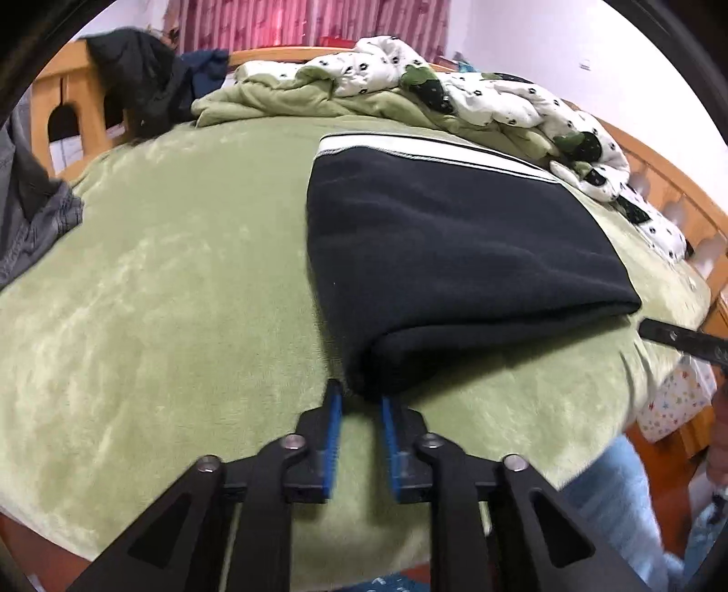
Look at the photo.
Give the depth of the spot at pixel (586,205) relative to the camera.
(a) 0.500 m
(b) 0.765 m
a
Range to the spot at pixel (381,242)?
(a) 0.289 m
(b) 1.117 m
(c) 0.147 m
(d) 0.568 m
c
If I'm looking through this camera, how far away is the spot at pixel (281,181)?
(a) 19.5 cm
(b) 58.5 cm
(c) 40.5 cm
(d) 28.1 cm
d
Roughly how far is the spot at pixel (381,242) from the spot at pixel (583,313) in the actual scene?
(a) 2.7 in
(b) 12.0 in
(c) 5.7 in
c
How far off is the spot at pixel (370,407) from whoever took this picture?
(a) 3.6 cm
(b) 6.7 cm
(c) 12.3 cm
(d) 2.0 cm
c
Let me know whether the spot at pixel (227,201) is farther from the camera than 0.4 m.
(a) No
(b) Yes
a
